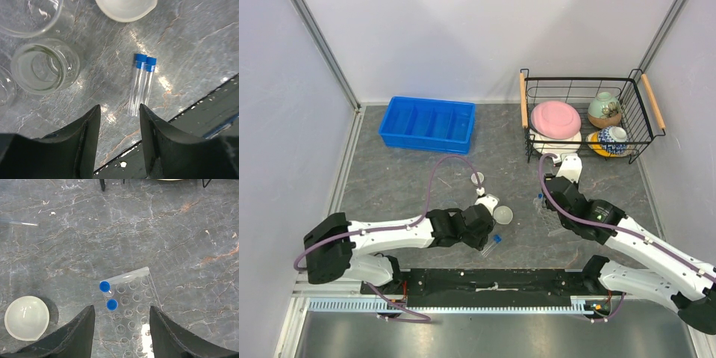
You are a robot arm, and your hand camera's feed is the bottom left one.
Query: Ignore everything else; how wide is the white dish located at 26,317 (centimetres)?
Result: 6.6
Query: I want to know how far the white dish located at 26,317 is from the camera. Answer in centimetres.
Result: 30.4
